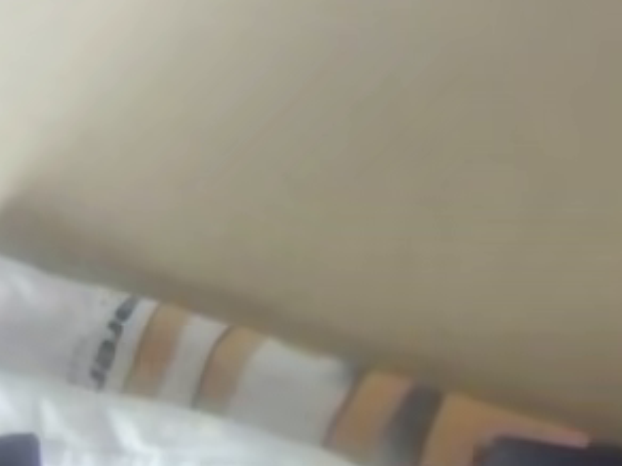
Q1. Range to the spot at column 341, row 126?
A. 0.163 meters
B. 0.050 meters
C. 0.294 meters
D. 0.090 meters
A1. C.

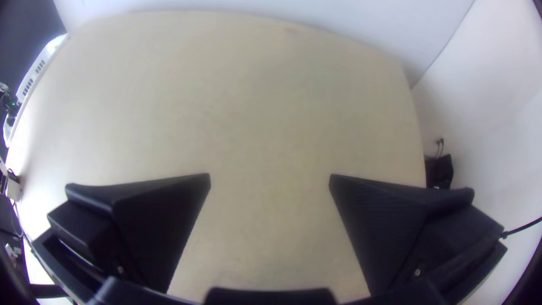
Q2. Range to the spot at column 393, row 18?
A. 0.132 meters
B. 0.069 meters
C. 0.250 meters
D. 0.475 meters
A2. D.

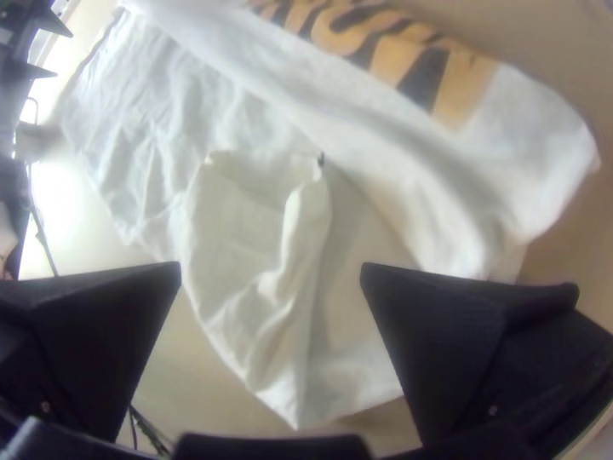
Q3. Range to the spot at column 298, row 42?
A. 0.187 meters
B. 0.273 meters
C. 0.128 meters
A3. A.

